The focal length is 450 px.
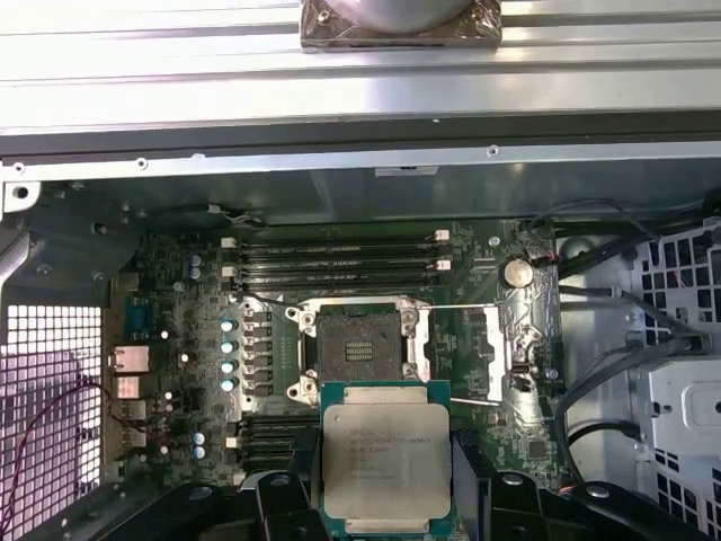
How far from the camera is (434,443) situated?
0.15 meters

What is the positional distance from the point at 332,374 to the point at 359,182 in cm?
14.3

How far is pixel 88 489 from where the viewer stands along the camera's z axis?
0.867 ft

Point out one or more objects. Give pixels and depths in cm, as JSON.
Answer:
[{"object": "cpu", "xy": [384, 455], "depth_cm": 15.2}]

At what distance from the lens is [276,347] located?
0.32 m

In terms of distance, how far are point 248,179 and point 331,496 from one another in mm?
150

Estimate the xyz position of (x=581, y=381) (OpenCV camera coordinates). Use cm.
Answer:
(13.8, 6.5, 27.3)

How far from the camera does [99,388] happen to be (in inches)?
10.94

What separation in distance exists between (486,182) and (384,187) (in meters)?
0.05

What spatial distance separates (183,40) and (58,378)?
266 mm

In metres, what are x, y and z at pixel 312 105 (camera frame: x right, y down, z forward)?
(-0.035, -0.131, 0.343)

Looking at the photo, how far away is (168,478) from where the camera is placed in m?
0.31

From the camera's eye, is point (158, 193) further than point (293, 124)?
Yes

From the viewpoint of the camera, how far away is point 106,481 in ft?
0.92

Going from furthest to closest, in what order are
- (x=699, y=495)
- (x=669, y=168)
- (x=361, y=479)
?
(x=699, y=495) → (x=669, y=168) → (x=361, y=479)

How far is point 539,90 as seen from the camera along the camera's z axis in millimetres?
339

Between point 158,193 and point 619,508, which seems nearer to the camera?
point 619,508

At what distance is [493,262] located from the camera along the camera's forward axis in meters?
0.32
